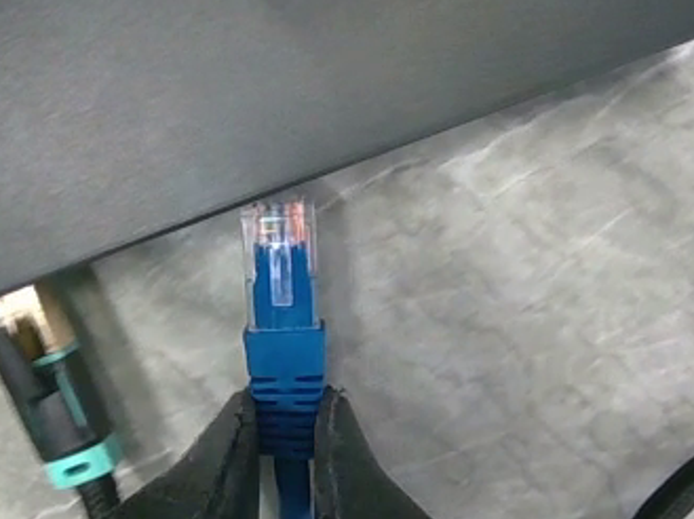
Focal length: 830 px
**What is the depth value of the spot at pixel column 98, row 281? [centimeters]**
~14.6cm

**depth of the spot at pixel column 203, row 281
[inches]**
~5.7in

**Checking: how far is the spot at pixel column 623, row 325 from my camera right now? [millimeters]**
~147mm

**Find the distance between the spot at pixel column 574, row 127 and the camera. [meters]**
~0.141m

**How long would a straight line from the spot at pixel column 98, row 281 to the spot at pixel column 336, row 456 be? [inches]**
~2.4in

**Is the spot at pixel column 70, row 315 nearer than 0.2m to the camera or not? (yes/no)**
Yes

